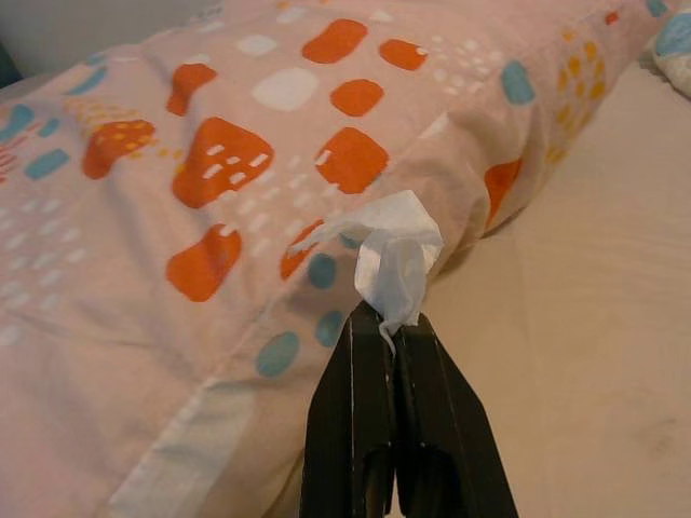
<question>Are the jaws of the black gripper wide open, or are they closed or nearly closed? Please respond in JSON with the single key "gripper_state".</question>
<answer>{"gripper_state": "closed or nearly closed"}</answer>
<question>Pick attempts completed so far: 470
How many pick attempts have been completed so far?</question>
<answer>A total of 470 pick attempts have been completed so far.</answer>
<question>Looking at this photo, what's the depth of the small crumpled white tissue near column 395, row 254, in inches?</question>
<answer>3.7 inches</answer>
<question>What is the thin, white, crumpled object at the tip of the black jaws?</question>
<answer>A piece of tissue</answer>
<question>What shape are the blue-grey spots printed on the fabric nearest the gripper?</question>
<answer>The blue-grey spots nearest the gripper are rounded ovals.</answer>
